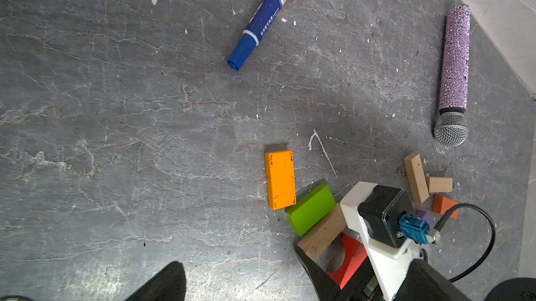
If you stood in front of the camera facing into its lens, which hand would be on the side of the plain tan block @ x=411, y=162: right or left?
Answer: left
To tow the microphone closer to the centre of the photo, which side of it should the rope be tied to, right or left?
Answer: left
I want a half-size crop that includes the microphone. Which half do I discard, left or right?
Answer: left
Seen from the wrist camera, if the gripper carried a box over to the plain tan block @ x=411, y=162, which way would the gripper move, right or left?
Answer: right
